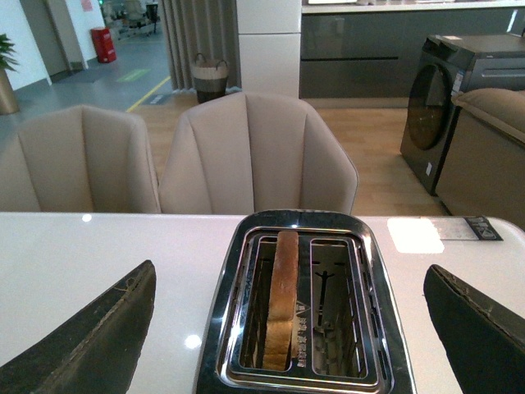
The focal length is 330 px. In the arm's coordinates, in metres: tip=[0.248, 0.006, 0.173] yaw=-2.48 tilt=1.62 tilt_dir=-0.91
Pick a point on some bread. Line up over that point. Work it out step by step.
Bread: pixel (283, 295)
Where the gripper would land: below the image
Gap right in the image ≈ 0.005 m
Gap up in the image ≈ 0.105 m
Image right, in the arm's axes = (cos(yaw), sin(yaw)) = (cos(-2.48), sin(-2.48)) = (-0.789, -0.614)
Image up, in the arm's axes = (-sin(yaw), cos(yaw)) = (0.614, -0.789)
Move = gap right × image right + gap up × image up = 0.005 × (-0.789, -0.614) + 0.105 × (0.614, -0.789) = (0.061, -0.086) m
Target = tip + move = (0.248, 0.006) + (0.061, -0.086) = (0.309, -0.080) m
Length of the move = √(0.061² + (-0.086)²) = 0.105 m
Lined up before the move (within 0.02 m)? 0.105 ≥ 0.02, so no
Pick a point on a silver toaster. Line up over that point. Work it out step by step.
Silver toaster: pixel (377, 328)
Where the gripper would land: below the image
Gap right in the image ≈ 0.078 m
Gap up in the image ≈ 0.102 m
Image right, in the arm's axes = (cos(yaw), sin(yaw)) = (cos(-2.48), sin(-2.48)) = (-0.789, -0.614)
Image up, in the arm's axes = (-sin(yaw), cos(yaw)) = (0.614, -0.789)
Move = gap right × image right + gap up × image up = 0.078 × (-0.789, -0.614) + 0.102 × (0.614, -0.789) = (0.001, -0.128) m
Target = tip + move = (0.248, 0.006) + (0.001, -0.128) = (0.249, -0.122) m
Length of the move = √(0.001² + (-0.128)²) = 0.128 m
Lined up before the move (within 0.02 m)? 0.128 ≥ 0.02, so no
